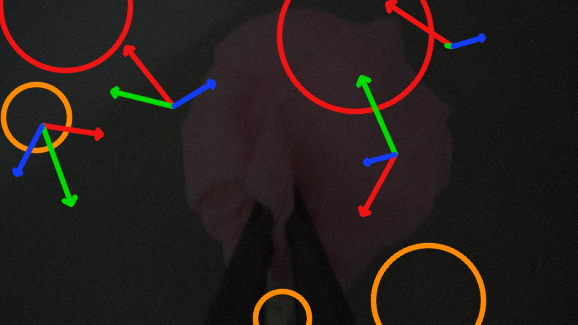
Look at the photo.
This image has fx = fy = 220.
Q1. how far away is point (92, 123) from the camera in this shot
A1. About 23.5 centimeters

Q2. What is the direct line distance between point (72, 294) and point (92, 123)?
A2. About 17.1 centimeters

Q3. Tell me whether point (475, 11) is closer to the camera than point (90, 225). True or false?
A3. False

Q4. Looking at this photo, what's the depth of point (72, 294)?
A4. About 14.9 centimeters

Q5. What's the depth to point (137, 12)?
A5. About 29.0 centimeters

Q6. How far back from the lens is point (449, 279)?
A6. About 13.5 centimeters

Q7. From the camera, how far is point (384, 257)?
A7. About 14.2 centimeters

